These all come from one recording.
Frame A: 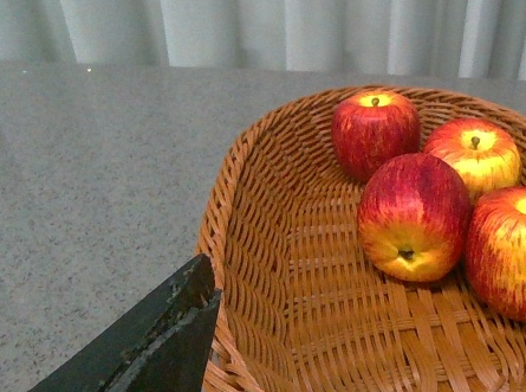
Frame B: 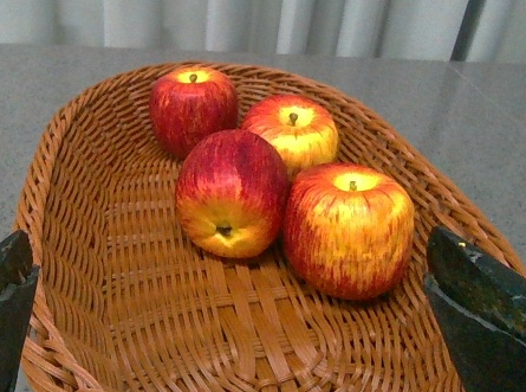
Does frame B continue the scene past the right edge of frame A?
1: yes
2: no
1
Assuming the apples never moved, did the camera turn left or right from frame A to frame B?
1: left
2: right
2
